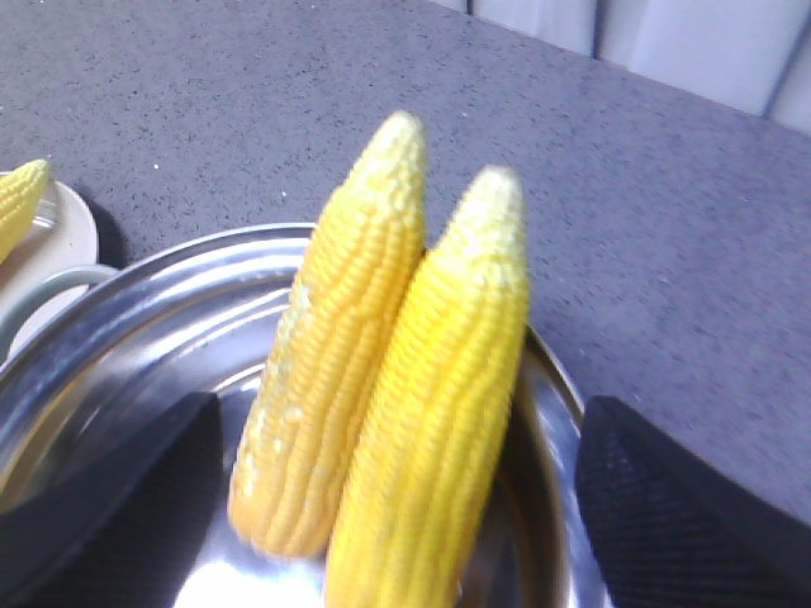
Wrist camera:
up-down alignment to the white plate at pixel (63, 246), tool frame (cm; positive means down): 6.7
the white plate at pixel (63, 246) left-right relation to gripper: left
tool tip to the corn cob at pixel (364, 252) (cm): 9.9
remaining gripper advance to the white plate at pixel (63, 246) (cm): 33.0
